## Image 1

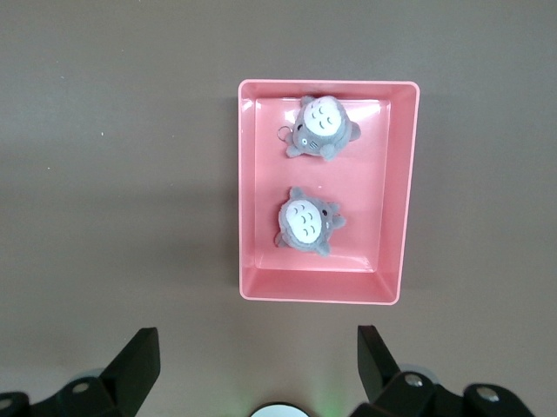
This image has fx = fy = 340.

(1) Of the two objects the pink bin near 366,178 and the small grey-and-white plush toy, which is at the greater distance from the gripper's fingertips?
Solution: the pink bin
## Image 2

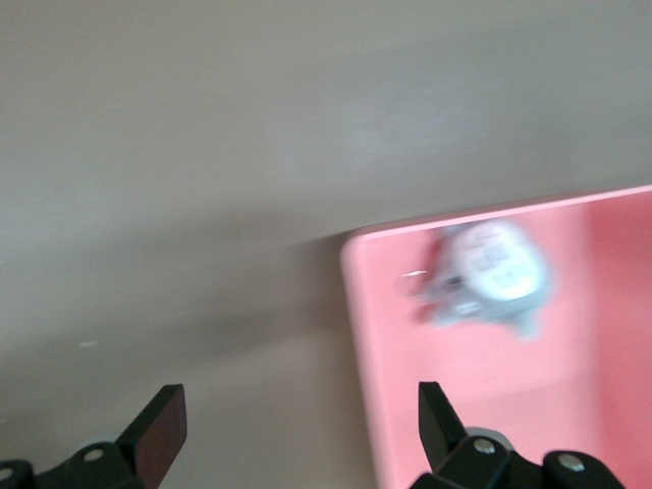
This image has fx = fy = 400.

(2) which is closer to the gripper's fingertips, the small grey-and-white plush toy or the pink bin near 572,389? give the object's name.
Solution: the small grey-and-white plush toy
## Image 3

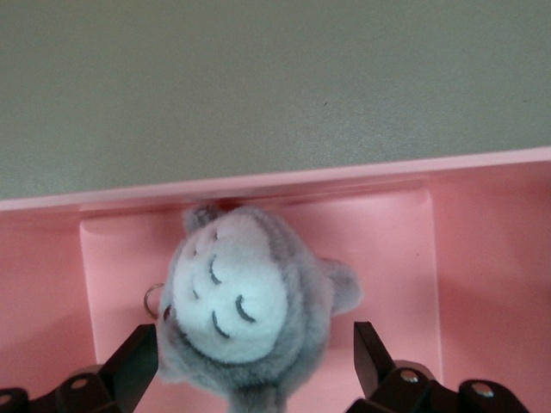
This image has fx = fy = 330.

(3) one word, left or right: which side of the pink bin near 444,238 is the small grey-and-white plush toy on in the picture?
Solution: left
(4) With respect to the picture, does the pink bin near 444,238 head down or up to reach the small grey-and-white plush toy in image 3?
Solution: down
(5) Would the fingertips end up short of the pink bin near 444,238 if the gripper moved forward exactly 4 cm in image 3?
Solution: nope
